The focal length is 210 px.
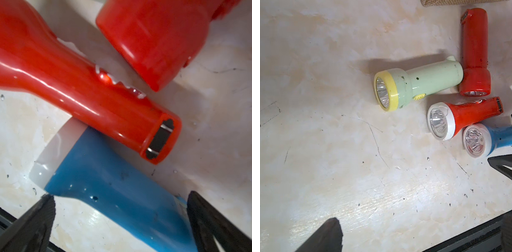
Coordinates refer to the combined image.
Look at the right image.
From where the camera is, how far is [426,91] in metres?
0.248

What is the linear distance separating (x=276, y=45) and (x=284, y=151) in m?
0.104

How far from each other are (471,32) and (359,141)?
214 millimetres

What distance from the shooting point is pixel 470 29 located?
281 millimetres

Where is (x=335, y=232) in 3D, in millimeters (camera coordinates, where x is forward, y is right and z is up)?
(100, -21, -44)

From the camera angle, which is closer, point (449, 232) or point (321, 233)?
point (321, 233)

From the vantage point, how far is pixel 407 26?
0.907 feet

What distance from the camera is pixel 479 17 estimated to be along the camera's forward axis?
0.277 m

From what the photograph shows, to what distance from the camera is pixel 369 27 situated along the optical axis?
0.262 metres

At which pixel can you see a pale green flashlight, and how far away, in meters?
[422, 83], 0.243 meters

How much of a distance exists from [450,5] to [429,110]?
0.523 ft

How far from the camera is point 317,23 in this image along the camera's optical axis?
0.800 feet

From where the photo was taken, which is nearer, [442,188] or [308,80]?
[308,80]

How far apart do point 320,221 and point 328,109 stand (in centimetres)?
11.8

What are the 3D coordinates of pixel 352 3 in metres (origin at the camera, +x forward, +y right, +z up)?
(0.254, -0.039, 0.140)

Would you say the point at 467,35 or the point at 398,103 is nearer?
the point at 398,103

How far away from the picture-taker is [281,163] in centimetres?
23.9

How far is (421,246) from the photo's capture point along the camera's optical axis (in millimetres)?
292
